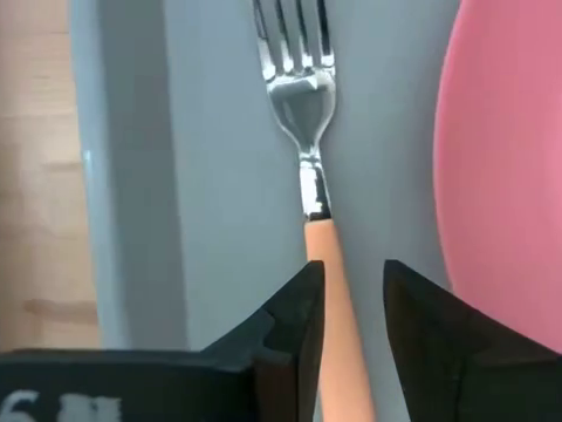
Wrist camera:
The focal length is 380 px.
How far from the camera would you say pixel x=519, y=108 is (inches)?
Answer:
approximately 4.6 inches
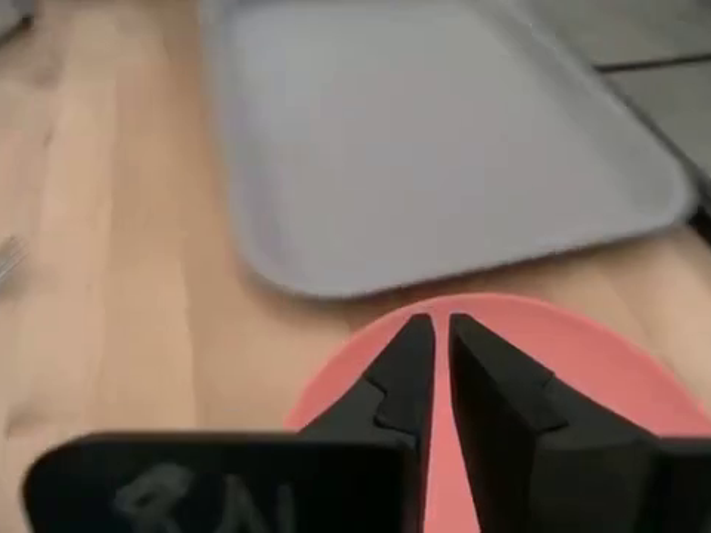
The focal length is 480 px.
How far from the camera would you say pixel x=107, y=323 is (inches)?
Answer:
approximately 11.9 inches
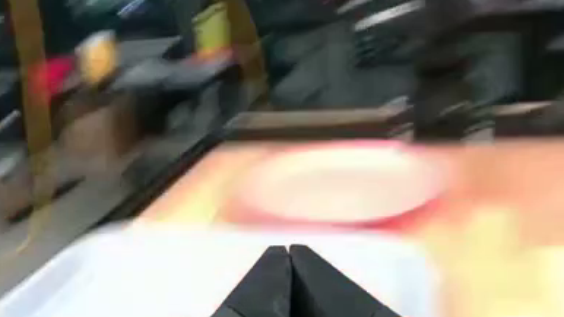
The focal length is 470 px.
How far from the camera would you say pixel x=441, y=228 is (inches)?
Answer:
approximately 19.2 inches
